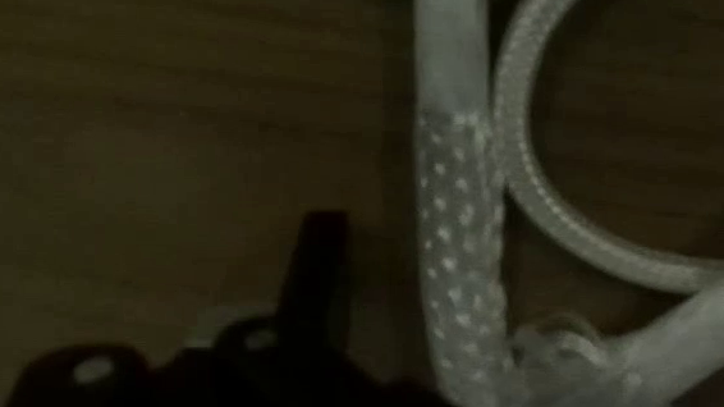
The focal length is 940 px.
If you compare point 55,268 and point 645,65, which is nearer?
point 645,65

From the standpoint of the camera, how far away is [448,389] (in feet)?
0.538

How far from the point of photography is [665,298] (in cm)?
16.5

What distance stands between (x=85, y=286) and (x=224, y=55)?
1.96 inches

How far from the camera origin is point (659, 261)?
0.161 metres

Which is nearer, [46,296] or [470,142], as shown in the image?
[470,142]

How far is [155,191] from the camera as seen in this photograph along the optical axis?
0.167m

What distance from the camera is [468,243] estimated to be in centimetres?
15.6

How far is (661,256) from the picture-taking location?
162 mm

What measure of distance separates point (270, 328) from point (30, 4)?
2.99 inches

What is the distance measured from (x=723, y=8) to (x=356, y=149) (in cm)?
6.6

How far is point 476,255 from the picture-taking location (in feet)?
0.515

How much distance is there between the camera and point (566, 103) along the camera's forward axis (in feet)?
0.511

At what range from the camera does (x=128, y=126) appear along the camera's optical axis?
0.163 metres

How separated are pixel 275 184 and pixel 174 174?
0.018m

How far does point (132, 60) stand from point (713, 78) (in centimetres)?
9.8

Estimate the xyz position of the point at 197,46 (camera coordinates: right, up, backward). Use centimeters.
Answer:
(-2.7, 2.6, -15.8)

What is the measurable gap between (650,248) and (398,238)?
0.044 meters

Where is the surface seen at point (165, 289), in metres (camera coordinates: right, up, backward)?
(-0.035, -0.015, -0.173)

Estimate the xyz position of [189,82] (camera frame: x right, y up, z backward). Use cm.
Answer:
(-2.9, 2.1, -16.0)
